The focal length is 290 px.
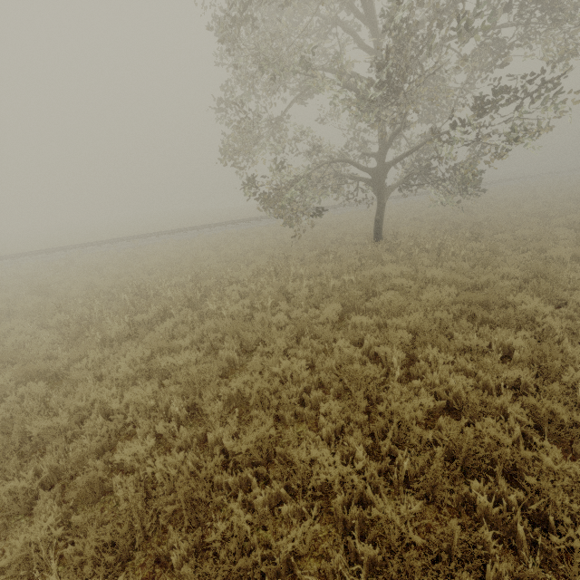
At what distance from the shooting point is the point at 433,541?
9.46 ft

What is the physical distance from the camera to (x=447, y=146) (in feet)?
32.8

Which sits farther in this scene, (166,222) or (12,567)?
(166,222)

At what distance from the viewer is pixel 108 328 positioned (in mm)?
7742

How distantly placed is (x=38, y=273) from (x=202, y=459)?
18803mm

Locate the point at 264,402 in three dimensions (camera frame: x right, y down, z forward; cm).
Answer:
(-44, 192, 494)

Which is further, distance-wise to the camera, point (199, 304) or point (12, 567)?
point (199, 304)

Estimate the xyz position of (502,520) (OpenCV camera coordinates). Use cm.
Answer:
(223, 242, 304)

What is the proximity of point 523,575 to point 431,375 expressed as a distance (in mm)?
2667

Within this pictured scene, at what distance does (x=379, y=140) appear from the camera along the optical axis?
12.9 meters

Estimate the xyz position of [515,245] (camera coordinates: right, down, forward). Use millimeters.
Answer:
(8797, -1752, 11328)

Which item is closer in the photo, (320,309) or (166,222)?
(320,309)

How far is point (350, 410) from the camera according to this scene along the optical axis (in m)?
4.54

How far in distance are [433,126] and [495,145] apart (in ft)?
21.7

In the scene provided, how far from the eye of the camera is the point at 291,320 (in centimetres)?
836

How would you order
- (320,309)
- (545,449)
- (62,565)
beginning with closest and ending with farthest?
(62,565) → (545,449) → (320,309)

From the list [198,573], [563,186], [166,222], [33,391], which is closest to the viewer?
[198,573]

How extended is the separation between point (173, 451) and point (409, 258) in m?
11.0

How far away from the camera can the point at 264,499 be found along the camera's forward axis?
3516mm

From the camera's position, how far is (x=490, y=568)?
2748mm

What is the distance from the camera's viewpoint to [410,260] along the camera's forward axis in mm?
10836
